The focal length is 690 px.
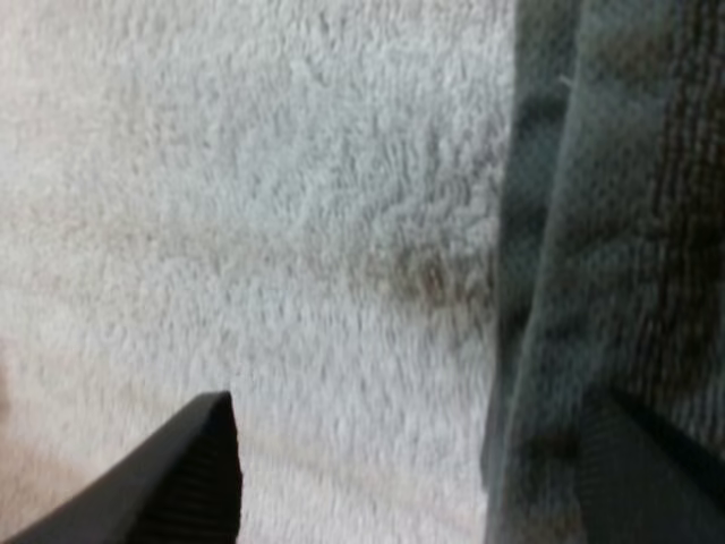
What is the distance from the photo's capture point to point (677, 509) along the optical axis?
83 mm

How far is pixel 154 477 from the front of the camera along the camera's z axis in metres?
0.082

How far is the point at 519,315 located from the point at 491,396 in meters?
0.023

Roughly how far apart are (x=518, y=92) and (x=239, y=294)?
104 millimetres

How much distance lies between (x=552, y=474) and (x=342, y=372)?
6.6 cm

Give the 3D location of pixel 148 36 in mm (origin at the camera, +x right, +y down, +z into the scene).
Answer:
(-64, -72, 202)

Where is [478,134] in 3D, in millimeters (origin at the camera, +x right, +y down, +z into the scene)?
(24, -33, 155)

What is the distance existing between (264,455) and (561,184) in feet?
0.430

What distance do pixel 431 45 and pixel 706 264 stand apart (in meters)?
0.075

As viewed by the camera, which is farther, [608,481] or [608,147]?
[608,147]

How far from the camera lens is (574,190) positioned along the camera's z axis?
14.3 cm

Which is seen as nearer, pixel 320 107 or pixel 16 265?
pixel 320 107

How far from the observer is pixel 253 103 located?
18.7cm

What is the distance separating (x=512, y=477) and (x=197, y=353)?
0.376 feet

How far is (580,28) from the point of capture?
5.46 inches

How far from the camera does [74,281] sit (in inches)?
9.99

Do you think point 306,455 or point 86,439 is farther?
point 86,439

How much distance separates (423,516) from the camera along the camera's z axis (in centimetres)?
19.3

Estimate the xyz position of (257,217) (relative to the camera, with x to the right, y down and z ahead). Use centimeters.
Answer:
(-3.2, -1.9, 19.7)

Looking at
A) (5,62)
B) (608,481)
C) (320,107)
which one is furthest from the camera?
(5,62)

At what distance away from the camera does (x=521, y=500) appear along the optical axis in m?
0.156

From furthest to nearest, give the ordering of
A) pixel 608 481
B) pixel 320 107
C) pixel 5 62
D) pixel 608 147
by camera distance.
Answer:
pixel 5 62 > pixel 320 107 > pixel 608 147 > pixel 608 481

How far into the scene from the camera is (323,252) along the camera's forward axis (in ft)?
0.615
